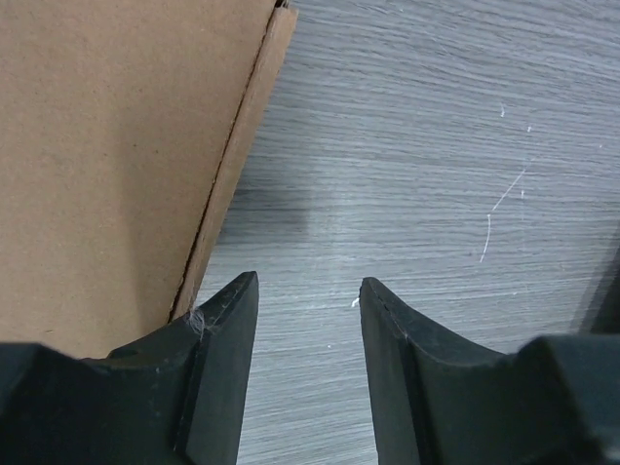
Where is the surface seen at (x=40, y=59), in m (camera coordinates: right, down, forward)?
(-0.086, -0.055, 0.121)

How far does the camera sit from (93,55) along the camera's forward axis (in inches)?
4.89

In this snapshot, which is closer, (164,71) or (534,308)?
(164,71)

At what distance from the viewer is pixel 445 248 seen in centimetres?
20.4

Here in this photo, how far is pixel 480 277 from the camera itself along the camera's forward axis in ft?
0.725

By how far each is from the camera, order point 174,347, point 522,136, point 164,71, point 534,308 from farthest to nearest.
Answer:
1. point 534,308
2. point 522,136
3. point 164,71
4. point 174,347

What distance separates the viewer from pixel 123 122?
0.440 ft

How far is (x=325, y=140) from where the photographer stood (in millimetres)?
162

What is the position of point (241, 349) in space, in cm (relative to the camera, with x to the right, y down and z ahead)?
(-2.1, 3.6, 11.6)

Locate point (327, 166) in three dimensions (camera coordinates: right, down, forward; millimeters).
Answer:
(7, -29, 166)

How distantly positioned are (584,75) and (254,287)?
197mm

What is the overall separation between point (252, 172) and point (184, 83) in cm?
4.1

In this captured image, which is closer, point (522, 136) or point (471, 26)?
point (471, 26)

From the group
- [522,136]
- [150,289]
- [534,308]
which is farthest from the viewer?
[534,308]

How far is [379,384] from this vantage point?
0.105 metres

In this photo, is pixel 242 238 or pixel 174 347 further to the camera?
pixel 242 238

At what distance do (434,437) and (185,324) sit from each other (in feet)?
0.196

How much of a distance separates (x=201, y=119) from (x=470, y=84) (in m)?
0.122

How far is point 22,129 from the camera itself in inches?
4.95

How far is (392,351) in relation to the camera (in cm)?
8.8

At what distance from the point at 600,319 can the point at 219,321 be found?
0.987ft

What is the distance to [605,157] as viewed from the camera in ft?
0.722
